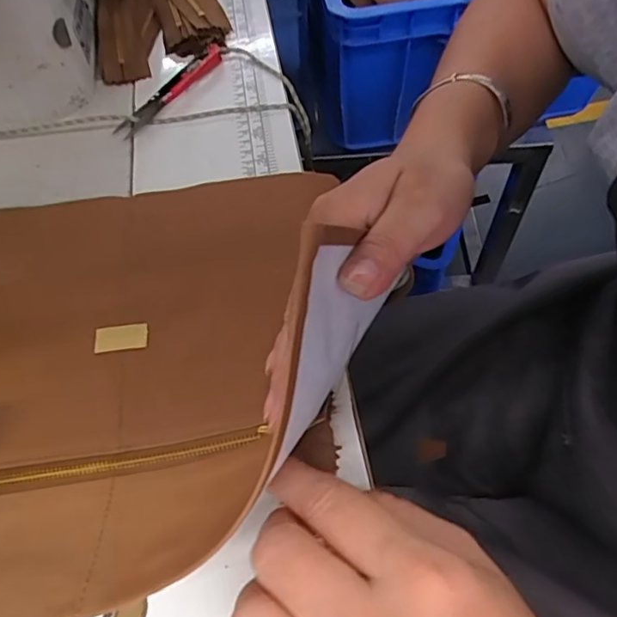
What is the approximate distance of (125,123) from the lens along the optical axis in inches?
14.61

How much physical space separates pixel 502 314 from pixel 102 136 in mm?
331

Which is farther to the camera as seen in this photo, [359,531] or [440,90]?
[440,90]

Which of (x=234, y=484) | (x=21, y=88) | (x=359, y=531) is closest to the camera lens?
(x=359, y=531)

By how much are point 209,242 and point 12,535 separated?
173 mm

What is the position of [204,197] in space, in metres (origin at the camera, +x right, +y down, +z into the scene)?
(-0.066, -0.070, 0.337)

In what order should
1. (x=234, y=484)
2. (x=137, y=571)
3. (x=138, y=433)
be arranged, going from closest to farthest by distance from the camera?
1. (x=137, y=571)
2. (x=234, y=484)
3. (x=138, y=433)

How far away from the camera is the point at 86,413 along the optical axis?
0.265 meters

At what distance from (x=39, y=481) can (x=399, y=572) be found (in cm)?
17.3

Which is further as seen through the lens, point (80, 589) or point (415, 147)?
point (415, 147)

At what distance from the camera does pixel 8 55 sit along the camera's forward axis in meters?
0.333

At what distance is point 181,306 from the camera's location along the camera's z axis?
29.8cm

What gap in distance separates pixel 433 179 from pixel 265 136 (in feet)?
0.525

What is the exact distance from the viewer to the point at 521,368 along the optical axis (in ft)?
1.450

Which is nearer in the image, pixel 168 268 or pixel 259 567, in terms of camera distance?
pixel 259 567

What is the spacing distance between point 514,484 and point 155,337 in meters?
0.300

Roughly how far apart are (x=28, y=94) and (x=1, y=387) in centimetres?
20.8

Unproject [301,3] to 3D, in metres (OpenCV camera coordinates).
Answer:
(-0.008, -0.334, 0.585)

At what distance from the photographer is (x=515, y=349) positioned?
44.4cm

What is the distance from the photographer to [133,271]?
308 millimetres

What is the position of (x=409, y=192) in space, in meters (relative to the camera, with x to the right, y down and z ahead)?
(0.044, -0.051, 0.239)

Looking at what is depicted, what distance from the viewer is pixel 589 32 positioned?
32.2cm

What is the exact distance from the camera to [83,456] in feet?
0.831
